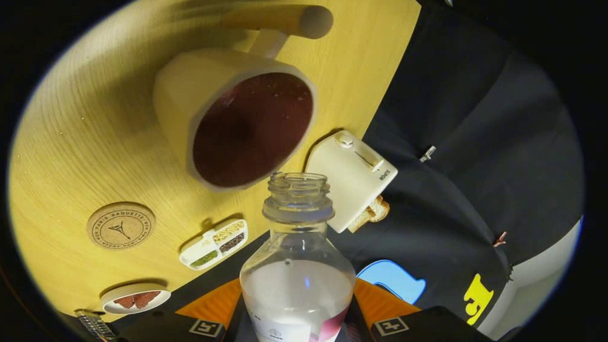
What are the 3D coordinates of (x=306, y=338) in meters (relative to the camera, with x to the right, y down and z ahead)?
(0.002, 0.101, 0.068)

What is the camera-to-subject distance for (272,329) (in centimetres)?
7.0

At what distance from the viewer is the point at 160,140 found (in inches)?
6.14

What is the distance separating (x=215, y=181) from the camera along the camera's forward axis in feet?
0.33

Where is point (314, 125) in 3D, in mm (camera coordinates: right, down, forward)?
(20, -97, 358)

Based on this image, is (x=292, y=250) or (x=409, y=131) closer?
(x=292, y=250)

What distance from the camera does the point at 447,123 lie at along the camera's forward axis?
0.74 meters

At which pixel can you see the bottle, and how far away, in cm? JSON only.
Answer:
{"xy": [297, 282], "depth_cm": 7.7}

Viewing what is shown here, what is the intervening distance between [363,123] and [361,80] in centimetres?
18.4

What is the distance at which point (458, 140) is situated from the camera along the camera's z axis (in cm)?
74.0

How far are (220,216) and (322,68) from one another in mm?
334

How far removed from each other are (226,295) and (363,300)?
82 millimetres

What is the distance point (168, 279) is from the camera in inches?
12.25

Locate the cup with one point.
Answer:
[237,118]

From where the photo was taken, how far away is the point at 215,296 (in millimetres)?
87

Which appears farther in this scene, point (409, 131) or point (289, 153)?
point (409, 131)

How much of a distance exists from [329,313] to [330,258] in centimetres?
3.4

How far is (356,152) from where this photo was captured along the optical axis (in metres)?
0.38

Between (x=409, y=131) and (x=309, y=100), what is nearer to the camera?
(x=309, y=100)
